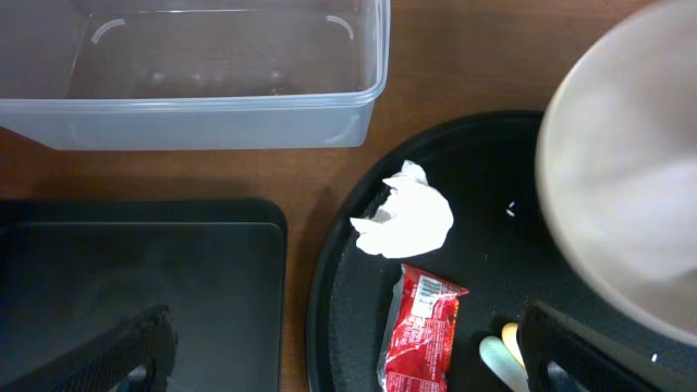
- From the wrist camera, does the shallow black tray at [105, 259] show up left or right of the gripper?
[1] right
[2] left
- 2
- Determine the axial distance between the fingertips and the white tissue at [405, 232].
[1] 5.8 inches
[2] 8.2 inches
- 1
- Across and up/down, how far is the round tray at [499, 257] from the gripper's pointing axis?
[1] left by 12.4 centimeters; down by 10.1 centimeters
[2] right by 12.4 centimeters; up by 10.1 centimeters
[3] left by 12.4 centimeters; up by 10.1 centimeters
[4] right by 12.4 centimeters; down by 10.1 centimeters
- 4
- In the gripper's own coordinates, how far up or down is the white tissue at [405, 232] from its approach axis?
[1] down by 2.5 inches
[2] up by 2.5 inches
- 1
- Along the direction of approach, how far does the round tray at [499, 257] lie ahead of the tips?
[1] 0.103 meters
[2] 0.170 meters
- 2
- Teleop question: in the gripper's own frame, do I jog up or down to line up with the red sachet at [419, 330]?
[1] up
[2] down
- 2
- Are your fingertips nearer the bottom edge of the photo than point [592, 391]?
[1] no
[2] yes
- 1
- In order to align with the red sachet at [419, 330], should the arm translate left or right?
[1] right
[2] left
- 1
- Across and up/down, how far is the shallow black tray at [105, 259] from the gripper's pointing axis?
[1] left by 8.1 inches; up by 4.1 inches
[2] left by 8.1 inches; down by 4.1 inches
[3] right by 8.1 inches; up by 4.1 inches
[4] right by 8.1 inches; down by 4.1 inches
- 2
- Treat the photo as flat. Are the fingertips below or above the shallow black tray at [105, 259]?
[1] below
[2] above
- 1
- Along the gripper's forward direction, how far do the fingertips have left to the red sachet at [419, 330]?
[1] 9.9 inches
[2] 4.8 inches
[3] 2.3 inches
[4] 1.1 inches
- 2
